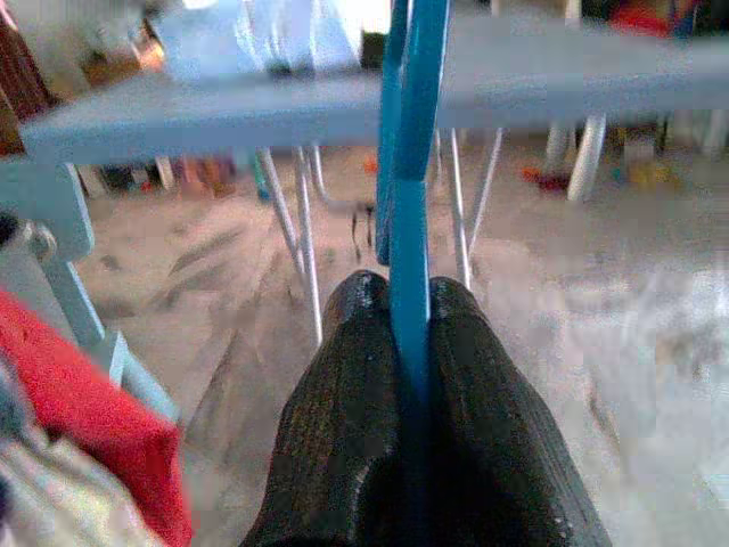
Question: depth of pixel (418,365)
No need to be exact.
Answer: 7 centimeters

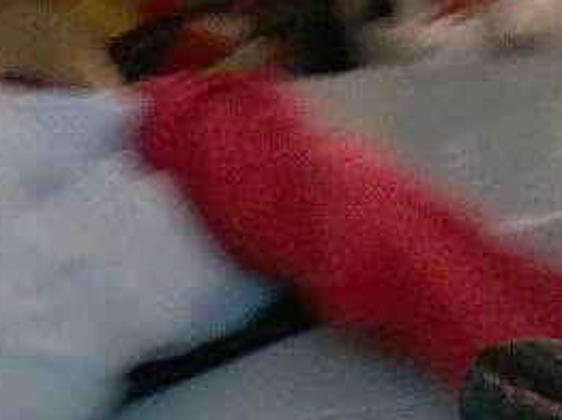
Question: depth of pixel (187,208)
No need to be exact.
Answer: 37 centimeters

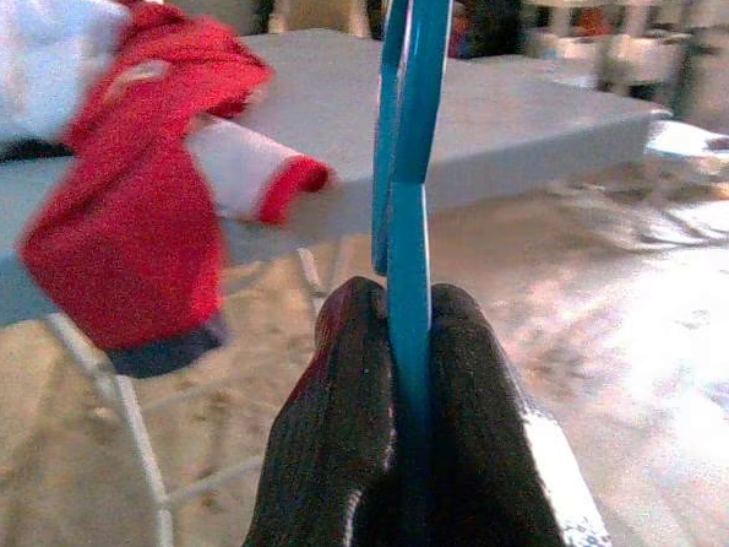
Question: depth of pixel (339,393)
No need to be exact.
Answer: 6 centimeters

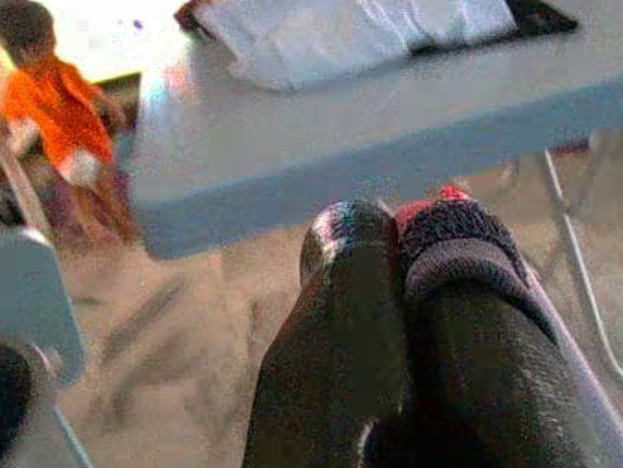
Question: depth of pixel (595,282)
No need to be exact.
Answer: 111 centimeters

